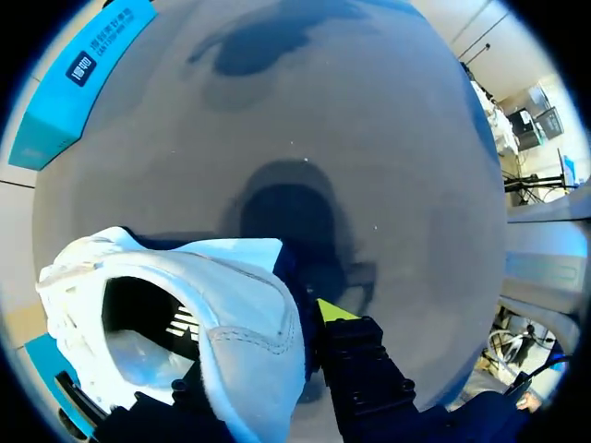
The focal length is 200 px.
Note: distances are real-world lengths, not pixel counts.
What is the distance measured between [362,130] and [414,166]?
0.058m

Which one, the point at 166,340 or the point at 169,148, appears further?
the point at 169,148

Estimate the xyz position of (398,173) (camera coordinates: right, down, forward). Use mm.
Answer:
(90, -46, 147)

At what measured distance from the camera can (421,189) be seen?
14.8cm

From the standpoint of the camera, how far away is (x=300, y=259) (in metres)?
0.142

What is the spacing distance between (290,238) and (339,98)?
132 mm

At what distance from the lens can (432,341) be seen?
14.7 centimetres

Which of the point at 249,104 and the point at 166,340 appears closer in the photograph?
the point at 166,340

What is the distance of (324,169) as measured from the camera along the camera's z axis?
0.144 metres

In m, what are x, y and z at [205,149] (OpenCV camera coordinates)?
(-0.073, -0.062, 0.141)

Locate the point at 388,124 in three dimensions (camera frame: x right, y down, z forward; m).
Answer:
(0.087, -0.094, 0.148)

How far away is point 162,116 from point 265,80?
0.355 feet

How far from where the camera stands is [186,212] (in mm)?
139

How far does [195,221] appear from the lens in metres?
0.139

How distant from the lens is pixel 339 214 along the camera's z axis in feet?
0.473

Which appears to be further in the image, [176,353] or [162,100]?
[162,100]

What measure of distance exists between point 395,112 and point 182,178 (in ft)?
0.673

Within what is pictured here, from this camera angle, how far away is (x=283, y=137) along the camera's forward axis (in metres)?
0.143

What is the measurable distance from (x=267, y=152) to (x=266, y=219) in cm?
5.2

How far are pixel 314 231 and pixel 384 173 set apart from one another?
0.254ft

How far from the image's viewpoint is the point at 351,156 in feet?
0.477
